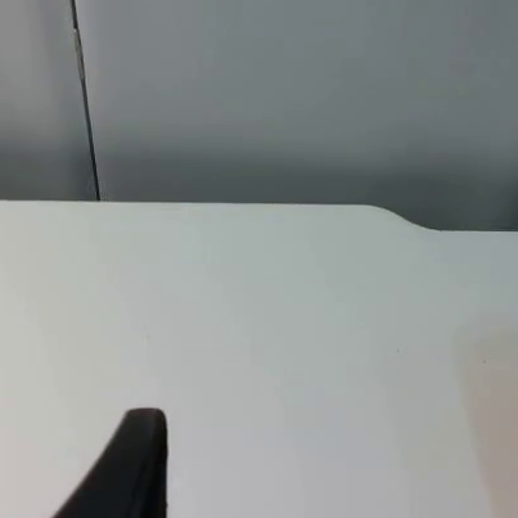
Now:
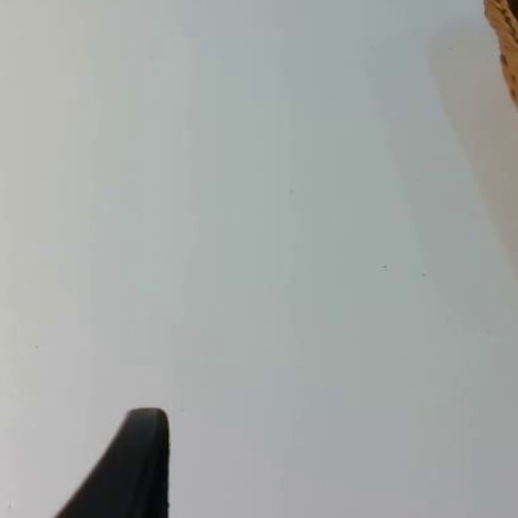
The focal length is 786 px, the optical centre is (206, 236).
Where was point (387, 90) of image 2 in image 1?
[411, 420]
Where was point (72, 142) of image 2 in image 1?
[44, 460]
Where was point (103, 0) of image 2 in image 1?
[102, 243]
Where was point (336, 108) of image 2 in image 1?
[351, 441]
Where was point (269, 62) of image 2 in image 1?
[279, 358]
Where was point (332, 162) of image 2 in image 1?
out of view
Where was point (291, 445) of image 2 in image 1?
out of view
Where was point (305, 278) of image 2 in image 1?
out of view
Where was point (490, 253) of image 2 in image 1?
out of view
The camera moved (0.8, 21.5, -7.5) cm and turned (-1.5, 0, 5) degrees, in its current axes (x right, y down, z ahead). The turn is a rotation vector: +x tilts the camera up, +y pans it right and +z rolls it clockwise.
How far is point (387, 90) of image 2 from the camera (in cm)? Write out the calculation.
Same point in image 1: (411, 420)
Lens distortion: small
Corrected for the turn = (411, 420) rotated by (1.5, 0, -5) degrees = (424, 380)
Shift in y = 380 - 90 = 290 px
Pixels from centre = 380 - 236 = 144 px
Depth = (focal length * move down - pixels from centre * move ahead) / shift = (786 * 21.5 - 144 * (-7.5)) / 290 = (16899 - (-1080)) / 290 = 17979 / 290 = 62.0 cm
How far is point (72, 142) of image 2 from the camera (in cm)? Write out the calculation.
Same point in image 1: (44, 460)
Lens distortion: small
Corrected for the turn = (44, 460) rotated by (1.5, 0, -5) degrees = (64, 451)
Shift in y = 451 - 142 = 309 px
Pixels from centre = 451 - 236 = 215 px
Depth = (focal length * move down - pixels from centre * move ahead) / shift = (786 * 21.5 - 215 * (-7.5)) / 309 = (16899 - (-1612.5)) / 309 = 18511.5 / 309 = 59.9 cm
